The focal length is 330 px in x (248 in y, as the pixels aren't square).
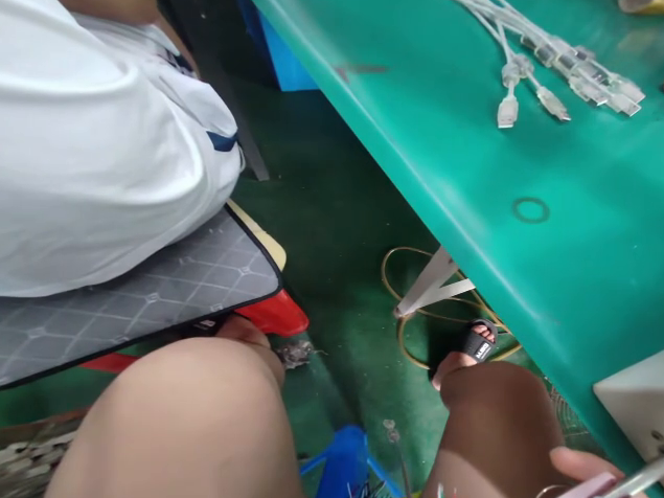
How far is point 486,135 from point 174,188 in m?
0.314

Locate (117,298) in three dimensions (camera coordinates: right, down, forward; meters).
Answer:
(-0.252, 0.086, 0.487)

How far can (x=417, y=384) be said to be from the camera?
0.838 metres

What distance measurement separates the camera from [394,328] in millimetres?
939

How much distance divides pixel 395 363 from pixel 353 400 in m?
0.168

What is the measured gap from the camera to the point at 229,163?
0.502 metres

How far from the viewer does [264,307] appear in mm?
791

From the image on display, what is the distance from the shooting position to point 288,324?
0.911 m

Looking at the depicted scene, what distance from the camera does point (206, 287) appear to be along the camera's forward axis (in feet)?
1.589

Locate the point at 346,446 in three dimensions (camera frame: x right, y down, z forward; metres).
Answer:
(0.025, 0.549, 0.640)

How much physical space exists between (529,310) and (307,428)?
85.8cm

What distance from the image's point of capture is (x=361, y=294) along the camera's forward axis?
3.371 feet

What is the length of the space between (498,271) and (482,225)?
4.6 cm

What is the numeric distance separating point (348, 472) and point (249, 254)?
20.11 inches

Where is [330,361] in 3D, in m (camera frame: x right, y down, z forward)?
(-0.004, 0.418, 0.904)

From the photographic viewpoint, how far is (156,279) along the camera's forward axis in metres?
0.498

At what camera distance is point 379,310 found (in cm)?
98.4

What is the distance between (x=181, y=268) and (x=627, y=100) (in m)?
0.579
